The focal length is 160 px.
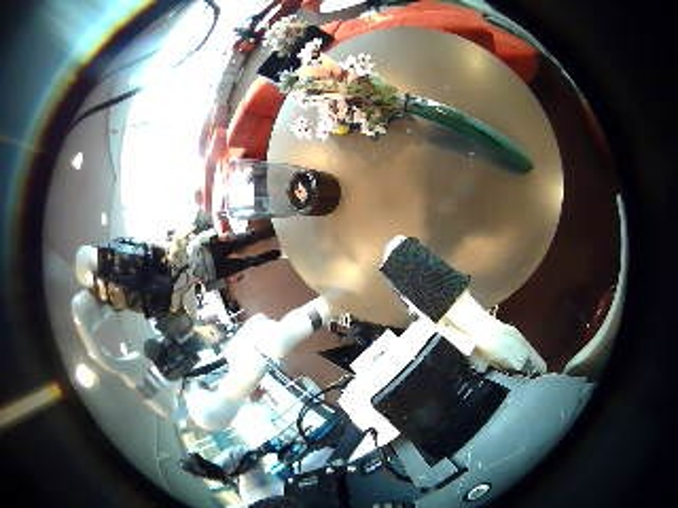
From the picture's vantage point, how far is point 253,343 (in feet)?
1.17

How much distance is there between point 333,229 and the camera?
0.44m

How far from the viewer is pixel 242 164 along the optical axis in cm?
23.1

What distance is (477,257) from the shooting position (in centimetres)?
23.2

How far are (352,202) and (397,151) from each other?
0.16m

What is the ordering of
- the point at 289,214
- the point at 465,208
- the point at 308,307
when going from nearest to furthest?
the point at 465,208 < the point at 289,214 < the point at 308,307

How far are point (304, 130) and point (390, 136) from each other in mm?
212

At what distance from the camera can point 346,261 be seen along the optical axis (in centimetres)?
43.7

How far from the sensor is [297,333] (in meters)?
0.42

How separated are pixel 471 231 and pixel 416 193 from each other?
0.13 m

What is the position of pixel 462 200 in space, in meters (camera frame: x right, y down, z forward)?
(0.235, -0.092, 0.233)

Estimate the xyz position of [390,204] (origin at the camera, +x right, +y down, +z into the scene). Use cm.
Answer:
(12.4, -9.9, 32.8)

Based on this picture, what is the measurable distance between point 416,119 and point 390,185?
155 mm

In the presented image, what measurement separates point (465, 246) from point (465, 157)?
0.17 meters

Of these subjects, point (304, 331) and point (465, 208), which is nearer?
point (465, 208)

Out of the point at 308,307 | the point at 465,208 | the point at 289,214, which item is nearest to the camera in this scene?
the point at 465,208

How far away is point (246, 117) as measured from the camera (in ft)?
3.50

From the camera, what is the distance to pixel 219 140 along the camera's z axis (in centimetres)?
166.8

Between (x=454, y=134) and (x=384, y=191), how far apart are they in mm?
189

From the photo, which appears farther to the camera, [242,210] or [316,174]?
[316,174]

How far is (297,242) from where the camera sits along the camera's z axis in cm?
55.7

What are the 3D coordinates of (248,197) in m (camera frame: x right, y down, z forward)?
(-0.141, -0.088, 0.242)

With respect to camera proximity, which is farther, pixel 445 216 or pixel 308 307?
pixel 308 307
